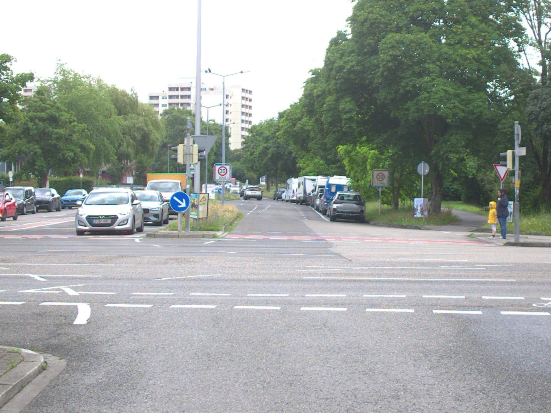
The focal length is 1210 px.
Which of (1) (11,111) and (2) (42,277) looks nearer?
(2) (42,277)

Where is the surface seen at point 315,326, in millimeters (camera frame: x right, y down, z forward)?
(385, 1135, 11538)

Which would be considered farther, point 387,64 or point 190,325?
point 387,64

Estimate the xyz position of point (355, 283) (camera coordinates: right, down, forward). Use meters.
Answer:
(1.14, 1.08, 17.20)

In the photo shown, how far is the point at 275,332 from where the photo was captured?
1113cm

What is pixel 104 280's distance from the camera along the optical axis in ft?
56.6

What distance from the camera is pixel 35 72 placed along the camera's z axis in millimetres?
45471

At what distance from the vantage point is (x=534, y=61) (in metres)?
57.3

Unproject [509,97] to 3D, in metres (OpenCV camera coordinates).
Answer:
(11.77, -5.42, 60.93)

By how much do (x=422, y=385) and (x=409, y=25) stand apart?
4911cm

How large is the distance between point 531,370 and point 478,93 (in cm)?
4670

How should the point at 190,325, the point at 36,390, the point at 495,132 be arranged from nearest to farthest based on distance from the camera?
the point at 36,390 < the point at 190,325 < the point at 495,132

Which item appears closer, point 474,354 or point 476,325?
point 474,354

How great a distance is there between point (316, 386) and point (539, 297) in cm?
699

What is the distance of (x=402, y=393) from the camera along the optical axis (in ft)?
27.6

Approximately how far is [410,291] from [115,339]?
235 inches

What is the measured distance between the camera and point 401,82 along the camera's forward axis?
56.6 meters

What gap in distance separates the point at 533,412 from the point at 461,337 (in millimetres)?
3257

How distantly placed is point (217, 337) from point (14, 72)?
117 ft

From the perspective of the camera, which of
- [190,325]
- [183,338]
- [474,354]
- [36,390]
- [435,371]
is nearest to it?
[36,390]

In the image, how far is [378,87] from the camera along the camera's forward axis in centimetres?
6149

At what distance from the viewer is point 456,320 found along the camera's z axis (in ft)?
40.1

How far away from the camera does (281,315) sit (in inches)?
488
